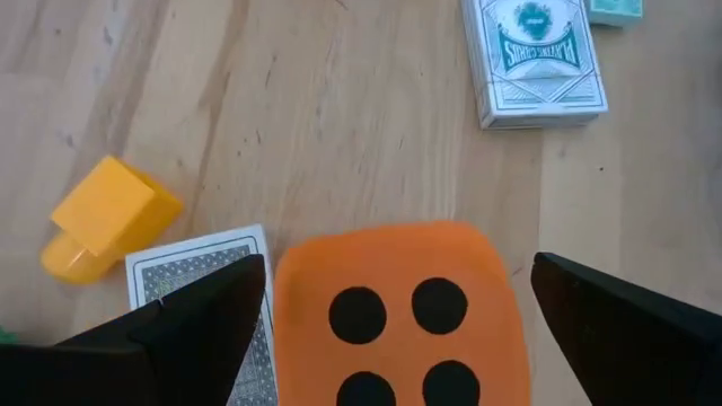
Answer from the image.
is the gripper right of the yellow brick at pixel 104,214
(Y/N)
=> Y
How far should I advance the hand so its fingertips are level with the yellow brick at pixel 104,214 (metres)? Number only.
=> 0.052
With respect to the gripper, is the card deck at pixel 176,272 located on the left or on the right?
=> left
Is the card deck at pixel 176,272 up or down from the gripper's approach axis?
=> down
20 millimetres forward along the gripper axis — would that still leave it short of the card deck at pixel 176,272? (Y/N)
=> Y
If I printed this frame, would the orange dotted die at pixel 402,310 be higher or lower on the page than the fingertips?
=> lower
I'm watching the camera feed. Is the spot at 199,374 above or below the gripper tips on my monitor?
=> below
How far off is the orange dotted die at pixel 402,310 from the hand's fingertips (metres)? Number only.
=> 0.013
